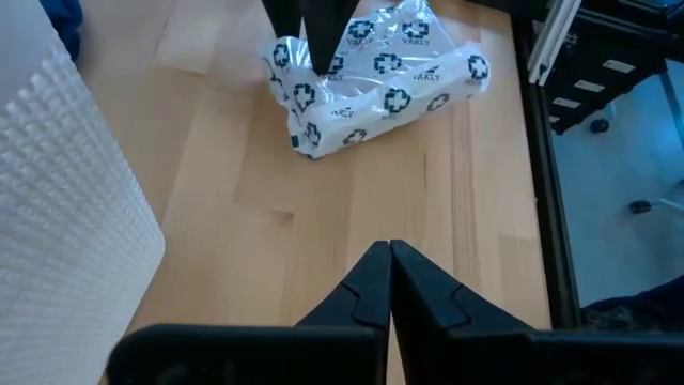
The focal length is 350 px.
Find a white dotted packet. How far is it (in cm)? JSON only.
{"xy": [402, 73], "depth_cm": 28.7}
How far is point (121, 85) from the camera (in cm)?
28.0
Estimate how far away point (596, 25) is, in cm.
43.0
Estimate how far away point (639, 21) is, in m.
0.445
